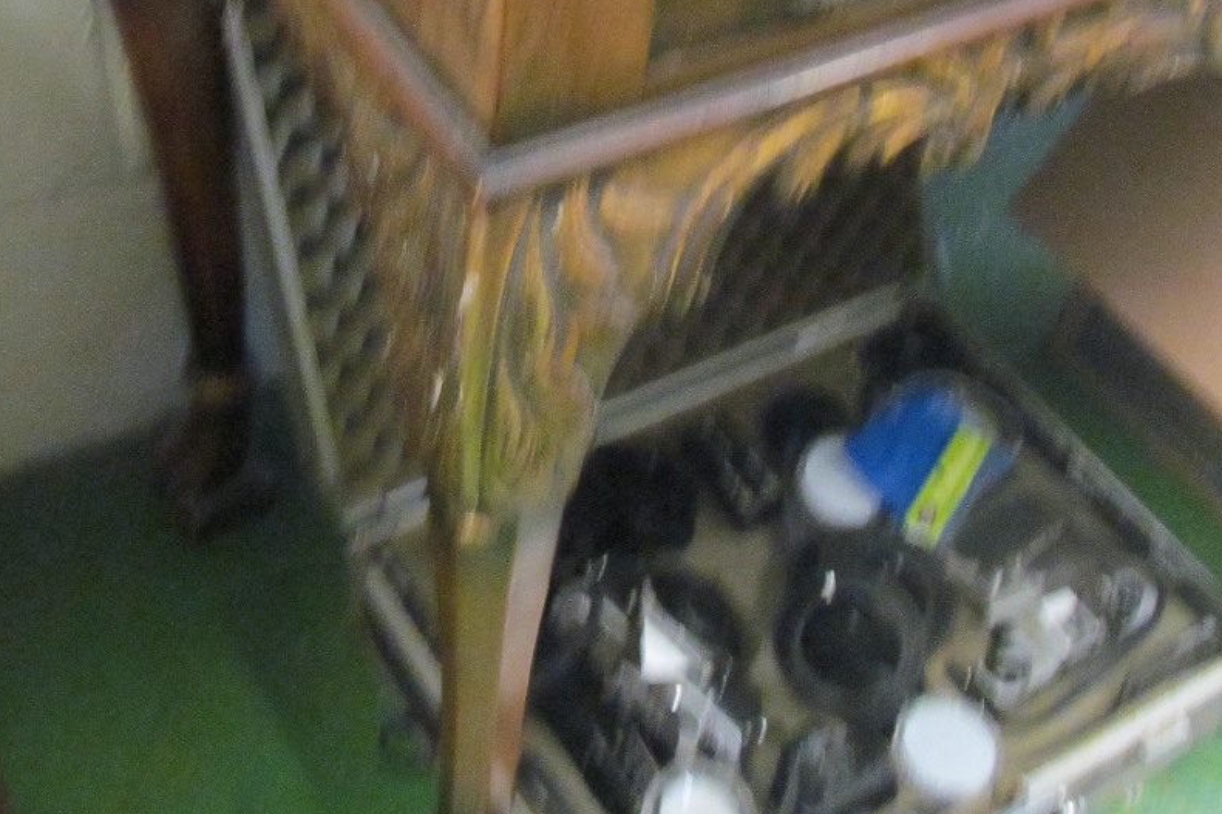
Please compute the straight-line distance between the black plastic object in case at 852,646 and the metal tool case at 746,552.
About 7.8 centimeters.
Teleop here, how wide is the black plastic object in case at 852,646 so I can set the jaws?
About 7.8 centimeters across.
